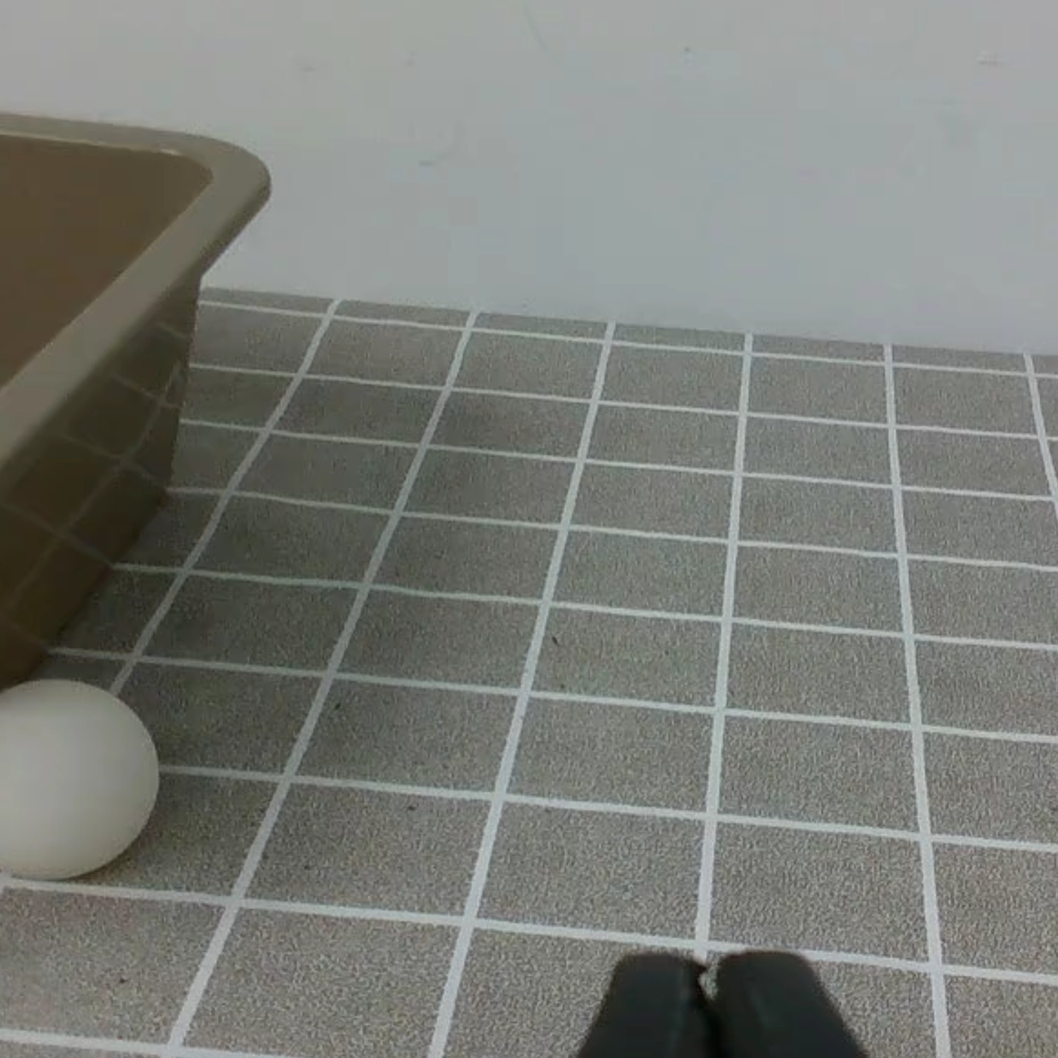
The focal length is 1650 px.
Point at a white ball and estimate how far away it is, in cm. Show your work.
Position in the image: (51, 767)
Edges: (50, 680), (50, 878)
Span in pixels = 878 − 680 = 198 px
Actual span ≈ 4.0 cm
Distance = focal length × actual span ÷ span in pixels = 1650 × 4.0 ÷ 198 = 33.3 cm
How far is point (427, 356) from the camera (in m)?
0.55
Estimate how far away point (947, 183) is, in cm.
53.8
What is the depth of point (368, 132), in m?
0.54
